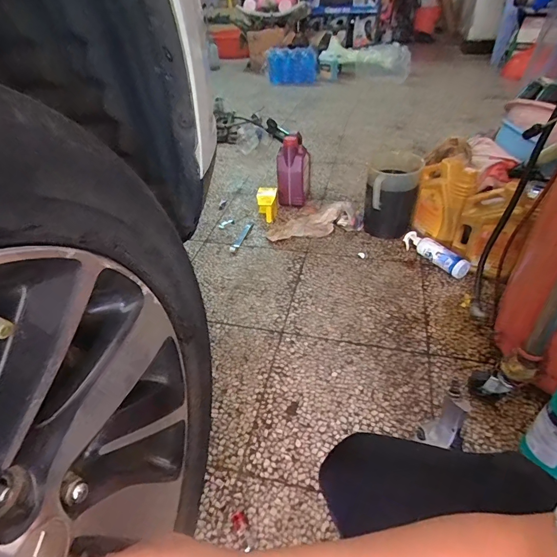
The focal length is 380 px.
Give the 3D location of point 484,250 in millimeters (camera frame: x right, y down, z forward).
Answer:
(625, -85, 1158)

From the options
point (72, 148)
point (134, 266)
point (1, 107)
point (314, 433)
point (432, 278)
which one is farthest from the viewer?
point (432, 278)

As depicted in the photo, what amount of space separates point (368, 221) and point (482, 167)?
0.397m

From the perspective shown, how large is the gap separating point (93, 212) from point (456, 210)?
1116 mm

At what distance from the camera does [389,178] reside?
4.021ft

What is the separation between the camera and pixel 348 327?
3.495 feet

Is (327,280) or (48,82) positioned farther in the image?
(327,280)

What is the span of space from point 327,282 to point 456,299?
0.380 m

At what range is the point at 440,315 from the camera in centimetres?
107.6

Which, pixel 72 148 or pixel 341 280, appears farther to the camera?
pixel 341 280

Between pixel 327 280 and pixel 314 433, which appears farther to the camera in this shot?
pixel 327 280

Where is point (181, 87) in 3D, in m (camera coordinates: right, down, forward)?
(-0.108, -0.212, 0.423)

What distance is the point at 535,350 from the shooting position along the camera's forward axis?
0.746 meters

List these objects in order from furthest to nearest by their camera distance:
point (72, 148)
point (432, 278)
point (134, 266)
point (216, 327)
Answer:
1. point (432, 278)
2. point (216, 327)
3. point (134, 266)
4. point (72, 148)

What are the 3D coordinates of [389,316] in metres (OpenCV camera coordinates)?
(0.316, 0.109, 1.088)

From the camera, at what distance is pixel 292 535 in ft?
2.256

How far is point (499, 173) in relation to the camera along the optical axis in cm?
121.0

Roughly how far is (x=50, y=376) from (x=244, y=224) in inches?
47.80

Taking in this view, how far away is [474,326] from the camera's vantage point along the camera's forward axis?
1043 mm

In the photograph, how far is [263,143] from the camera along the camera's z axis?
2047 mm

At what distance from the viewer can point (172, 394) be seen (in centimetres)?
48.3

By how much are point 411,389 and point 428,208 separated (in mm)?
659

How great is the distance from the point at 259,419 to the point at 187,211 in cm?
52.6
